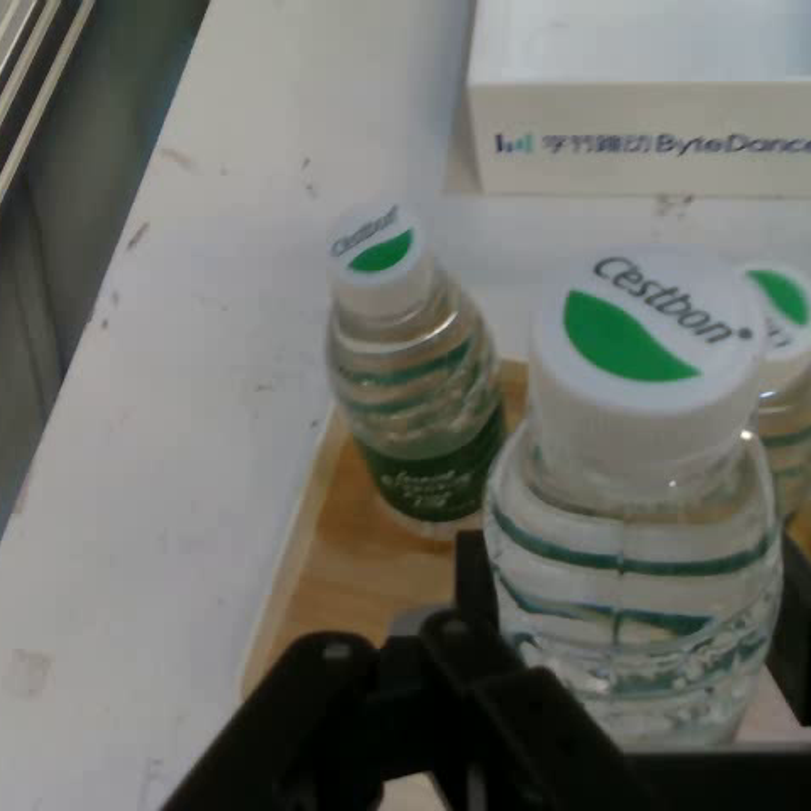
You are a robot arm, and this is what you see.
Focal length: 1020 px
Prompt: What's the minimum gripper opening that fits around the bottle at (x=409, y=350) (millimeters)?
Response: 56 mm

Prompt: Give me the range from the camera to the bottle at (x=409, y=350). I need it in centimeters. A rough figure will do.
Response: It's about 32 cm away.

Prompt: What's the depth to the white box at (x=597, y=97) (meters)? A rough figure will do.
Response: Its depth is about 0.46 m.

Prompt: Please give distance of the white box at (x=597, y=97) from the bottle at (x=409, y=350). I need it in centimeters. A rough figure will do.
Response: Just about 20 cm.

